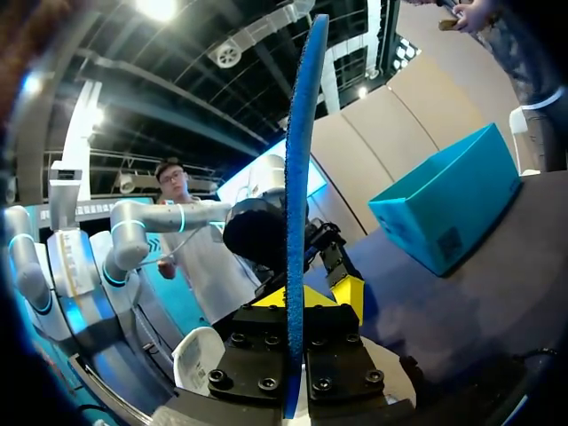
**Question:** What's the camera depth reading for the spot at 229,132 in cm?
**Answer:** 513 centimetres.

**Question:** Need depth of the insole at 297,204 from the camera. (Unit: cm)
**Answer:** 6 centimetres.

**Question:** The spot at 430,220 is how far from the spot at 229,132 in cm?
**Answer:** 604 centimetres.

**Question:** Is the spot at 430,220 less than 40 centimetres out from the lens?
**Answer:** Yes.

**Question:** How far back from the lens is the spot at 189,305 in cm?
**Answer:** 200 centimetres.

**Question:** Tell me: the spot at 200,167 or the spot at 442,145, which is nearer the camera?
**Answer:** The spot at 442,145.

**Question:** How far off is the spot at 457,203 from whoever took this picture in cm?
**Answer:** 21 centimetres.

